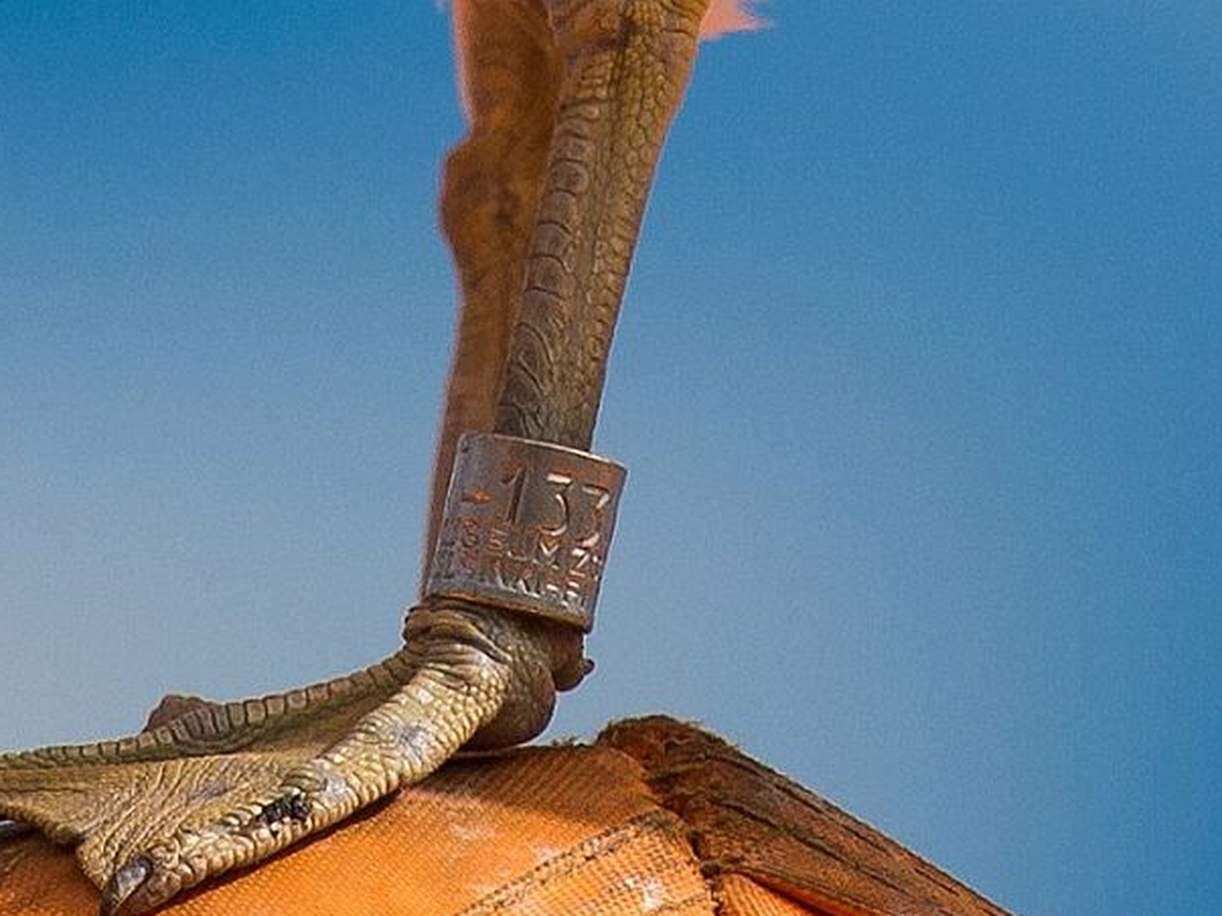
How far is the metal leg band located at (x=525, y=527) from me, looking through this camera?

26.6 centimeters

